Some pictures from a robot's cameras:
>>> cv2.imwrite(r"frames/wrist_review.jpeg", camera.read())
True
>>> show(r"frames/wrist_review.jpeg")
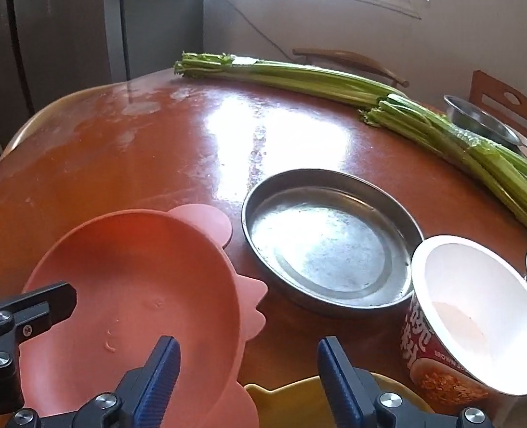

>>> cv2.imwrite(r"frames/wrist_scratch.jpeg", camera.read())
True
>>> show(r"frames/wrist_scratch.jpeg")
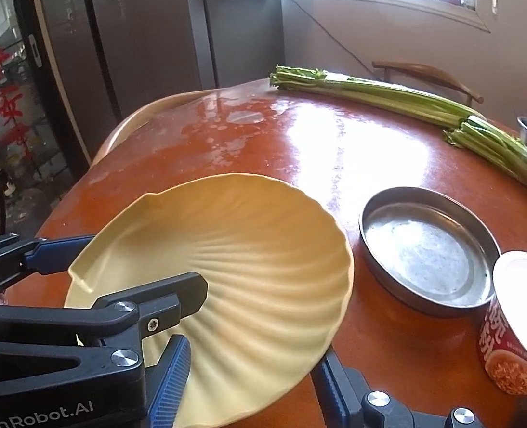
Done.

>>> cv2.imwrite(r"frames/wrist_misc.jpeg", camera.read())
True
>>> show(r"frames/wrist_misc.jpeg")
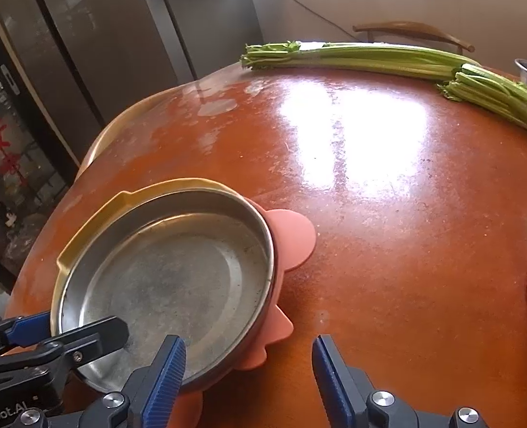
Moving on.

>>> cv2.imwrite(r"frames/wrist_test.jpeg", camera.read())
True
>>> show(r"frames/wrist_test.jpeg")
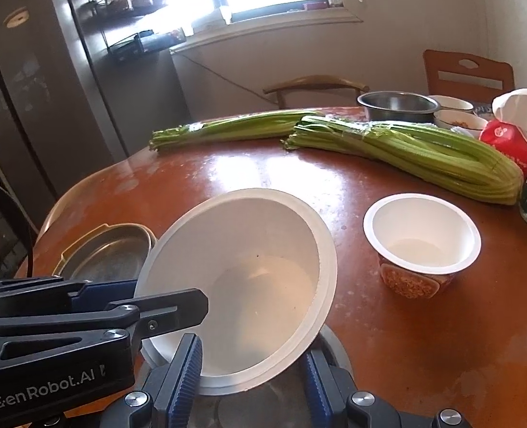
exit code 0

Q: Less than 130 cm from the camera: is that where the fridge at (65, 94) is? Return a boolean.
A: True
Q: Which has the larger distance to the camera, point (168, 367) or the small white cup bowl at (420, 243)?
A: The small white cup bowl at (420, 243).
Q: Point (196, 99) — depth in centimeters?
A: 146.1 cm.
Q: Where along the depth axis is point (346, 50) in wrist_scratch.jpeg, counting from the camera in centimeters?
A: 117.6 cm.
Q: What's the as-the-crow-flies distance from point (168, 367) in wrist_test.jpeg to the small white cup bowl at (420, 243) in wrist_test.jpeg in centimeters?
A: 27.4 cm.
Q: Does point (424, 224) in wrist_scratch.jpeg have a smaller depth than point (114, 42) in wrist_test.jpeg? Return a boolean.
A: True
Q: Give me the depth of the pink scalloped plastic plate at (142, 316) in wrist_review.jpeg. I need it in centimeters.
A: 15.3 cm.
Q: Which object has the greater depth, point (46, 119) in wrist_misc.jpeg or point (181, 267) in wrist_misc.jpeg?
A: Point (46, 119) in wrist_misc.jpeg.
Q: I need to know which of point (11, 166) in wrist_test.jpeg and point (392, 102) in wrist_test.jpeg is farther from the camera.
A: Point (11, 166) in wrist_test.jpeg.
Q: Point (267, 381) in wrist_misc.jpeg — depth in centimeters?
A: 14.1 cm.
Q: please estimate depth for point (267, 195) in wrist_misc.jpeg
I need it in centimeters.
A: 24.9 cm.
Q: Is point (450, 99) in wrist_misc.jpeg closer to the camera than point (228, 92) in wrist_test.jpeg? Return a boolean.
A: True
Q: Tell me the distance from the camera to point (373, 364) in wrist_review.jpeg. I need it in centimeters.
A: 14.8 cm.
